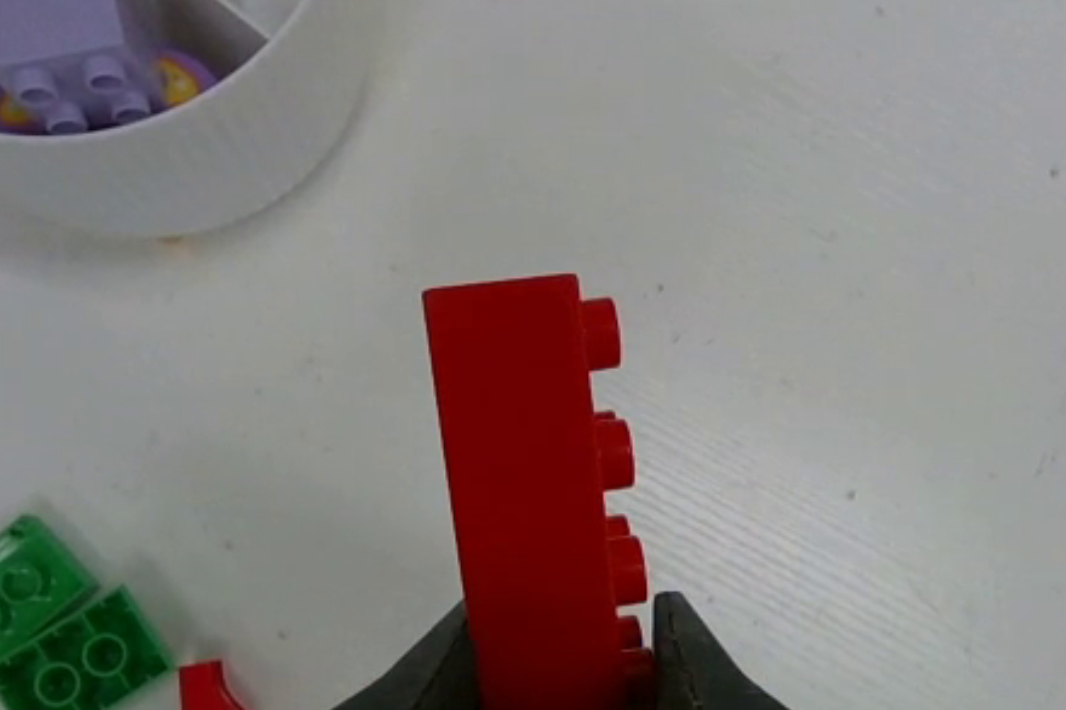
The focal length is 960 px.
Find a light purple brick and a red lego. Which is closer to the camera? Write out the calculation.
Light purple brick: at (59, 47), depth ≈ 21.7 cm
Red lego: at (548, 568), depth ≈ 12.2 cm
Compare the depths: 12.2 < 21.7
Answer: red lego
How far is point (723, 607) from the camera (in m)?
0.337
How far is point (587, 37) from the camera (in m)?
0.353
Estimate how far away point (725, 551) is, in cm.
33.9
